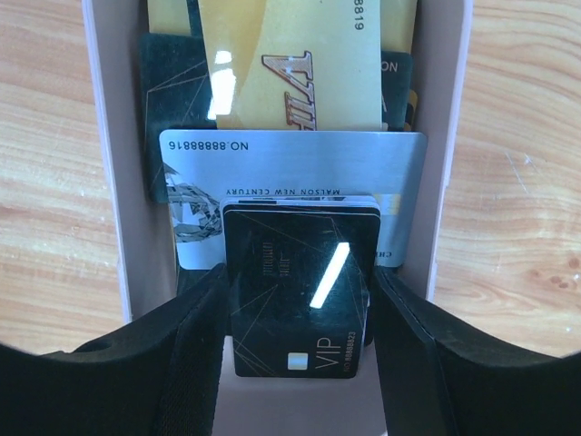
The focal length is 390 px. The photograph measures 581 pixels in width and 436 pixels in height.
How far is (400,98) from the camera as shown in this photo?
126 millimetres

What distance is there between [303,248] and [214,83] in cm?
6.1

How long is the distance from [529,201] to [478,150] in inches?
1.33

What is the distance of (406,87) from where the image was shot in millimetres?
125

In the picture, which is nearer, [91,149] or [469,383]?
[469,383]

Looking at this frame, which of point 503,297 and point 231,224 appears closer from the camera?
point 231,224

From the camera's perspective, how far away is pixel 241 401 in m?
0.16

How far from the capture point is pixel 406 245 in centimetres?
14.2

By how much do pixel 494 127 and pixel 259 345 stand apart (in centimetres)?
12.8

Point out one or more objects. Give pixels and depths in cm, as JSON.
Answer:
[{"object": "gold card", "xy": [288, 64], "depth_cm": 12.1}, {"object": "white dish", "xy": [111, 182], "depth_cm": 11.4}, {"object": "black VIP card", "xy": [297, 291], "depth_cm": 14.3}, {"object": "silver card", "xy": [297, 163], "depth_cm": 13.0}]

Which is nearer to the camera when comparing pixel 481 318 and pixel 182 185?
pixel 182 185

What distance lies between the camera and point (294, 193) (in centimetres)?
13.4

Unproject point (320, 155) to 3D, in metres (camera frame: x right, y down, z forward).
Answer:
(0.010, -0.020, 0.129)

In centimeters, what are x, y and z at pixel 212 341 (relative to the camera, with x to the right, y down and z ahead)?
(-2.1, 3.3, 10.6)

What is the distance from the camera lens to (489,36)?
145mm

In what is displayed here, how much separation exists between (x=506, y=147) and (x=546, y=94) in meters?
0.03

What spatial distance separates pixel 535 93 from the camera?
0.15 meters

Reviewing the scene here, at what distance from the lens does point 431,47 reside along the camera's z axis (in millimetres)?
119
